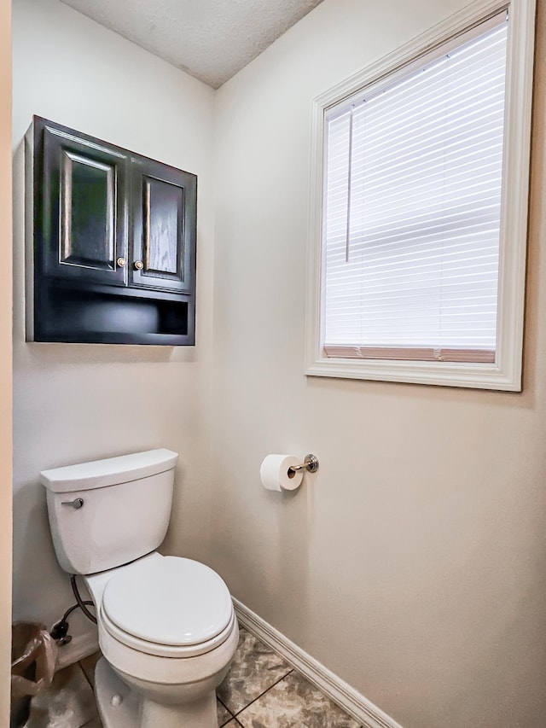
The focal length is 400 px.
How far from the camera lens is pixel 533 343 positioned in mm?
1004

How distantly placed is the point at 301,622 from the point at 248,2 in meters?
2.41

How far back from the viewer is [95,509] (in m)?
1.47

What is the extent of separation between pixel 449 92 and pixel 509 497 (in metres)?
1.17

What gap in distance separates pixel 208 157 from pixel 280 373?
117cm

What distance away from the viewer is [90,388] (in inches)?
64.6

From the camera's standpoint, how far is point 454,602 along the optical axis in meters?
1.15

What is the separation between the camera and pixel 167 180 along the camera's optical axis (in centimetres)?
164

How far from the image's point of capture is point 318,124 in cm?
149

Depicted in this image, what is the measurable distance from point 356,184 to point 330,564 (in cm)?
140

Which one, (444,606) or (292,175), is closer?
(444,606)

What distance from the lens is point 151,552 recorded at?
1.66 meters

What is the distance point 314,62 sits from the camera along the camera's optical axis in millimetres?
1521

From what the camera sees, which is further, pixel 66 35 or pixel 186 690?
pixel 66 35

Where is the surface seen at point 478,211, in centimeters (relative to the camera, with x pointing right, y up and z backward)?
(58, 43, -111)

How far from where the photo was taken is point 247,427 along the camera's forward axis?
184 cm

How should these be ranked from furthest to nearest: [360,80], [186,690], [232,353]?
[232,353]
[360,80]
[186,690]

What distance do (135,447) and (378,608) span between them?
45.5 inches

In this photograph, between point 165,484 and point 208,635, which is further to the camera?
point 165,484

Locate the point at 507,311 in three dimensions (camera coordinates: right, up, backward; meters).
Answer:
(0.61, 0.14, -1.03)

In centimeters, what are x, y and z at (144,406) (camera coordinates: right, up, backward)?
(-59, -19, -181)

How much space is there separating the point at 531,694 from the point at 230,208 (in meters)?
2.02

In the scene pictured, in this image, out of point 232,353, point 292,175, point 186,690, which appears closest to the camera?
point 186,690
